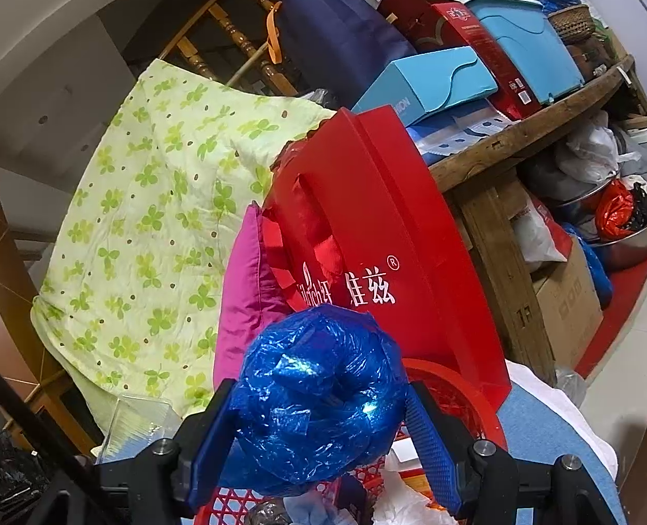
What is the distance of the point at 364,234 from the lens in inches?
11.15

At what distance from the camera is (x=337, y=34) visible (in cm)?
55.3

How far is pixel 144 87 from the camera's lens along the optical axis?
3.642ft

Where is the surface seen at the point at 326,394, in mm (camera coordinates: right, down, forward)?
(1, 45, 102)

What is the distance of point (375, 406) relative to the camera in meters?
0.103

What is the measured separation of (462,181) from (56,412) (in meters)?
1.490

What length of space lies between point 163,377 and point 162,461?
109.6 centimetres

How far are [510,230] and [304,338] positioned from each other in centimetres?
53.0

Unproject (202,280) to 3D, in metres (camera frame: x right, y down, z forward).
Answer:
(-0.442, 0.060, 1.108)

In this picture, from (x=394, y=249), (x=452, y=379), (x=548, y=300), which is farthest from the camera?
(x=548, y=300)

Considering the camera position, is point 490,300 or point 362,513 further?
point 490,300

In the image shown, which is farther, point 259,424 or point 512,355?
point 512,355

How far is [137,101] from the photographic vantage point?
1.122 m

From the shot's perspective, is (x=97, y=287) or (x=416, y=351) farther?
(x=97, y=287)

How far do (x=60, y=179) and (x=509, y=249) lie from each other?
3.938 metres

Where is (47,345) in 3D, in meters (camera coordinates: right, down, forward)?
(-1.199, 0.313, 0.955)

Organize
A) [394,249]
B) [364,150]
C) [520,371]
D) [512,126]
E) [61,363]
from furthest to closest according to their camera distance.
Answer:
[61,363], [512,126], [520,371], [394,249], [364,150]

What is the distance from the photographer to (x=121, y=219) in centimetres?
108.9

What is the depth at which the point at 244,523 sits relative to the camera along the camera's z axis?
0.197 m

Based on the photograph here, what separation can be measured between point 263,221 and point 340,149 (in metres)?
0.220

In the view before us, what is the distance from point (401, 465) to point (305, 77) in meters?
0.829

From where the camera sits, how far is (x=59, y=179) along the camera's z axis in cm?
252.4

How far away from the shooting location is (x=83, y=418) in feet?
3.034
